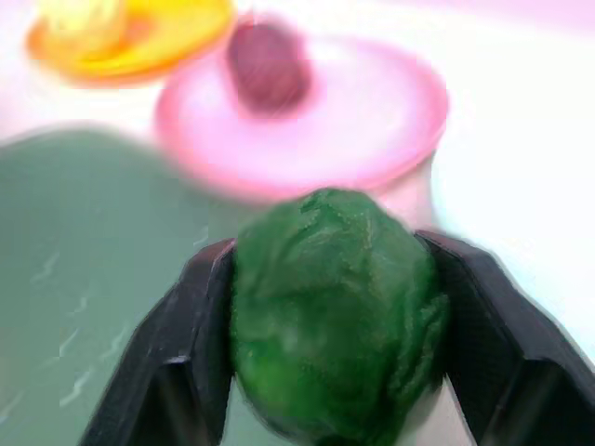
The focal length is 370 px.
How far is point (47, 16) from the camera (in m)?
0.32
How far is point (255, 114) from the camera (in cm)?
26.2
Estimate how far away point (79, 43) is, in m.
0.33
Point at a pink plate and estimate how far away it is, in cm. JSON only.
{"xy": [370, 120], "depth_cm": 24.1}
